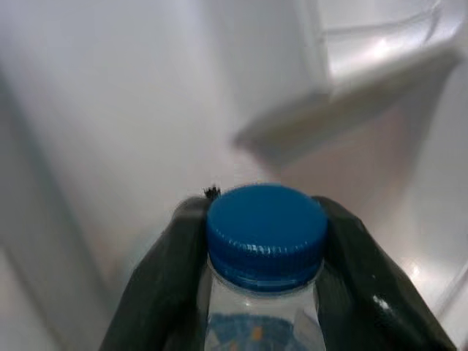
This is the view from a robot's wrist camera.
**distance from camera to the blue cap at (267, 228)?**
approx. 6.9 cm

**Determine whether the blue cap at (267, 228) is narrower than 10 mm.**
no

